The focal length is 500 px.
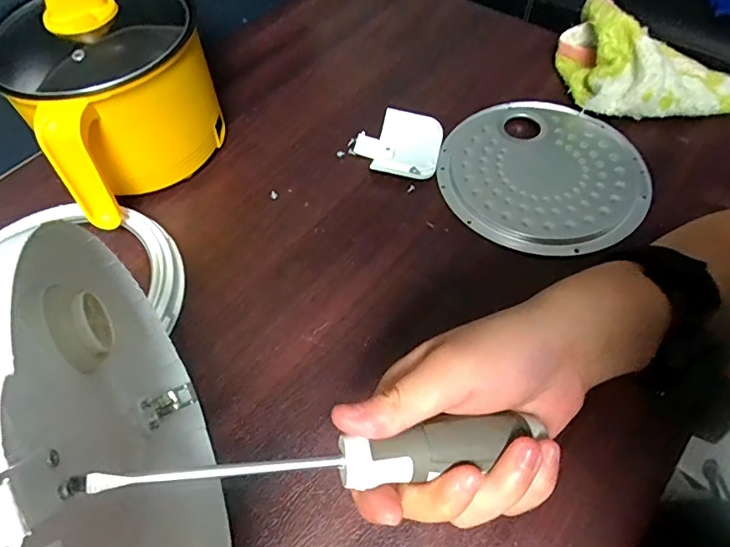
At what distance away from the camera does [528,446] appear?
19.9 cm

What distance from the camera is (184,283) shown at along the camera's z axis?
1.359ft

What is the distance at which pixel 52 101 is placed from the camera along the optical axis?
1.204 feet

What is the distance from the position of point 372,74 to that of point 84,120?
31.7 centimetres

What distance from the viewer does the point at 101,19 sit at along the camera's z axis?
1.275ft

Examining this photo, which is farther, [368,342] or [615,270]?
[368,342]

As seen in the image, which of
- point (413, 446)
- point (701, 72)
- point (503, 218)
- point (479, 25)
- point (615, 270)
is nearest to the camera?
point (413, 446)

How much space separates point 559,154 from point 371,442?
0.376 metres

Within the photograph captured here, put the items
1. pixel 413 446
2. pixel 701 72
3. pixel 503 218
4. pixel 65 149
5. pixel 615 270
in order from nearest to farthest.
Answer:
pixel 413 446 → pixel 615 270 → pixel 65 149 → pixel 503 218 → pixel 701 72

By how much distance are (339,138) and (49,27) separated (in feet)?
0.842

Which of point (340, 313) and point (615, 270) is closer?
point (615, 270)

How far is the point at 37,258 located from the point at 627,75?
0.509 metres

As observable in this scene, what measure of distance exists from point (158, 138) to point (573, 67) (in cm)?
42.3

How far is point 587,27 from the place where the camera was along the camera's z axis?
0.503 metres

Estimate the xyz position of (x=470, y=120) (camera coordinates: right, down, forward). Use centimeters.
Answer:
(10.6, -15.4, 50.6)

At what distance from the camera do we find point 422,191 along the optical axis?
0.458 metres

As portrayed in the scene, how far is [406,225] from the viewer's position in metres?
0.445

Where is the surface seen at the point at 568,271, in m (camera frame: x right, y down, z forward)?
(0.163, -0.002, 0.409)

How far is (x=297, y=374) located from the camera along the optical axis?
0.373 m

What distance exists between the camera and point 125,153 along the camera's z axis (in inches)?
16.51

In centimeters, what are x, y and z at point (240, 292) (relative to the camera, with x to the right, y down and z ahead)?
(-10.2, 1.5, 41.0)

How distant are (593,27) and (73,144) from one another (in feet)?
1.585

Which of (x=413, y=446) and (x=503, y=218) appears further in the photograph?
(x=503, y=218)
